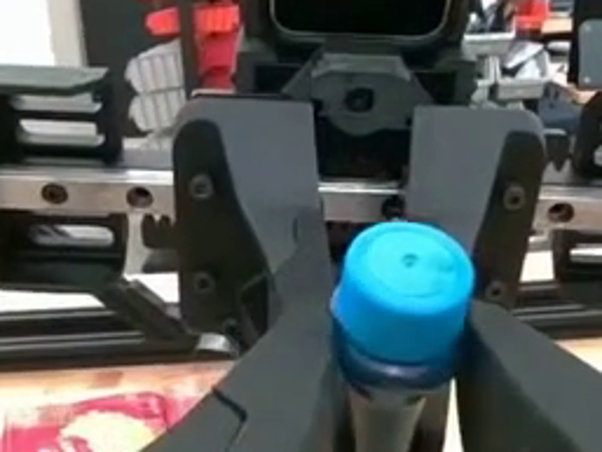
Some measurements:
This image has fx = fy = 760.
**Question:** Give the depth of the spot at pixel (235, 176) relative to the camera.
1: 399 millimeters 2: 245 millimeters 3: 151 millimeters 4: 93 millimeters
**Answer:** 3

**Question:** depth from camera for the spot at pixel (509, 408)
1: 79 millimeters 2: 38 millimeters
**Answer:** 1

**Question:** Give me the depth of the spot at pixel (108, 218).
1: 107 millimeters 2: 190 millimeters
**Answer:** 2

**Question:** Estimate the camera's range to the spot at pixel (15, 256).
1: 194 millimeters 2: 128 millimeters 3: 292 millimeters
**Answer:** 1

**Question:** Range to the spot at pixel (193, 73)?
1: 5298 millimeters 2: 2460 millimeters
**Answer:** 2

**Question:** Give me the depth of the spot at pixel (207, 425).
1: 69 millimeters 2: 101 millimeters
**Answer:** 1

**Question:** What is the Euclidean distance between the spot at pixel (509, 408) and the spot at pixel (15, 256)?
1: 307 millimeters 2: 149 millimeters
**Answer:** 2

